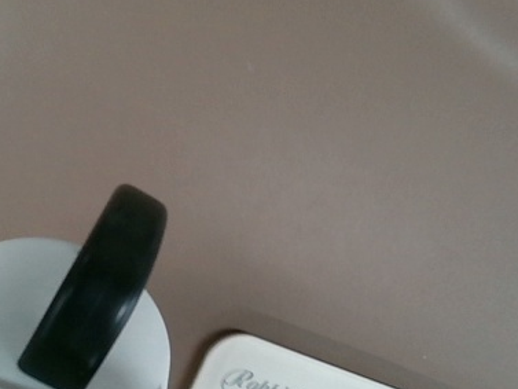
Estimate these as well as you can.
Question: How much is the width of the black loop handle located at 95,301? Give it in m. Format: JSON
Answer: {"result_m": 0.014}

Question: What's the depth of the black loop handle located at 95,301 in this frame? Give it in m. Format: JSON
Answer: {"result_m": 0.100}

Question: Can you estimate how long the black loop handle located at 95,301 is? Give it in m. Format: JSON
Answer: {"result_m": 0.043}

